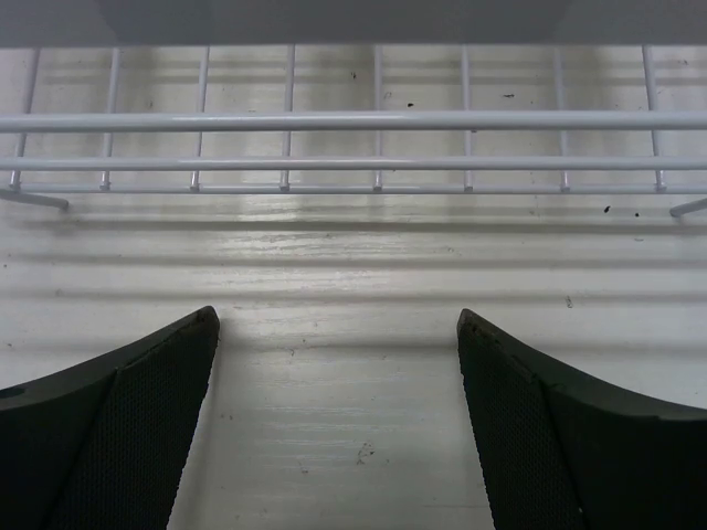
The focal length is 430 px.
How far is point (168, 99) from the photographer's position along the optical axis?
0.563ft

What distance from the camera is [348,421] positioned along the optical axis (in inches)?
5.75

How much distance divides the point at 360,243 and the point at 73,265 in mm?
107

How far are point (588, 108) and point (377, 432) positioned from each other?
147 millimetres

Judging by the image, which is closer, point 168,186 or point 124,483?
point 124,483

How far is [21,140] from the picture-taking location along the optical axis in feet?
0.550

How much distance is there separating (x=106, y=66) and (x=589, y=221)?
7.88 inches

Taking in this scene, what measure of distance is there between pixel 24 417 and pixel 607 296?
0.545 feet

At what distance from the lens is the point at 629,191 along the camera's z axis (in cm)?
16.0

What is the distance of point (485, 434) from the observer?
0.385 ft

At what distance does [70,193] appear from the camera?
164mm

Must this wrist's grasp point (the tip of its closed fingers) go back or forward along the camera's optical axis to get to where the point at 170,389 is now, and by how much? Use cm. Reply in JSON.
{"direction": "back", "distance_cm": 3.8}

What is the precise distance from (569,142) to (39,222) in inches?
8.06

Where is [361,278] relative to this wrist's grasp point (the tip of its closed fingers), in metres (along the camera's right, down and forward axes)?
(0.009, -0.014, 0.007)

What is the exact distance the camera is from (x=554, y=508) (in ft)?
0.257

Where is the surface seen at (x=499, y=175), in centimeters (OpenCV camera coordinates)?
(5.5, -3.6, 16.3)

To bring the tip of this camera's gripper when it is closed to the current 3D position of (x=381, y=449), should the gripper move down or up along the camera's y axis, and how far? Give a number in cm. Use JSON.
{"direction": "down", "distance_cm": 4.3}

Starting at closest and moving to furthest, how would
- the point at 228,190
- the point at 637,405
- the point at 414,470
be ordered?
the point at 637,405, the point at 414,470, the point at 228,190

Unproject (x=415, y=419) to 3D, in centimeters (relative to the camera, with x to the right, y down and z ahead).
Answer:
(2.1, 5.0, 14.6)

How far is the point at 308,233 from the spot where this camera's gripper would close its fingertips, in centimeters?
3.4

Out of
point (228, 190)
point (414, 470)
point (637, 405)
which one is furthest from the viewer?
point (228, 190)

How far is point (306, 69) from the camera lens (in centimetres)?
17.4

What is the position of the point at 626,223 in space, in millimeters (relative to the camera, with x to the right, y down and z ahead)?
(101, -18, 159)

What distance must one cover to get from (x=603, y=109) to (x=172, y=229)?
17.3 cm

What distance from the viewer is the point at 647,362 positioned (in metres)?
0.148

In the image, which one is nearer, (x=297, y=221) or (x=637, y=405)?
(x=637, y=405)

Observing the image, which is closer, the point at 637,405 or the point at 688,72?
the point at 637,405
